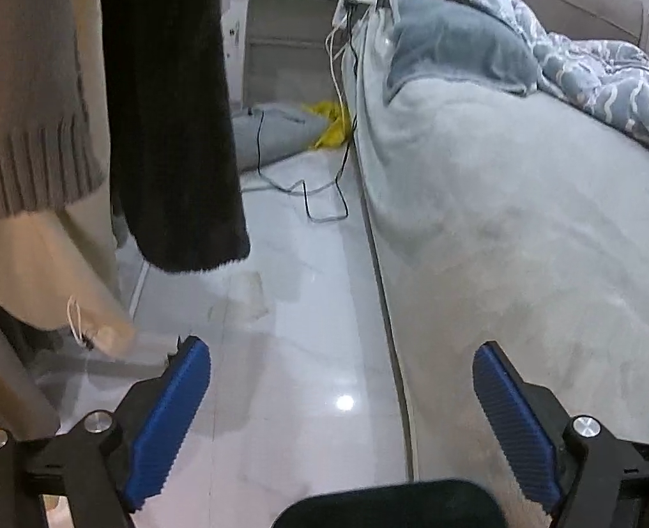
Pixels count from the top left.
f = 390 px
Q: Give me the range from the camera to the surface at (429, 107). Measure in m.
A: 0.686 m
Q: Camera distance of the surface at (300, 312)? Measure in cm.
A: 81.7 cm
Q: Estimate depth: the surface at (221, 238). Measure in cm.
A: 46.4 cm
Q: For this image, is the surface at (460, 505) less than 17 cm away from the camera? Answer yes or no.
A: no
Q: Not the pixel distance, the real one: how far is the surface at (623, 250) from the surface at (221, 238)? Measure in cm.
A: 48.2 cm
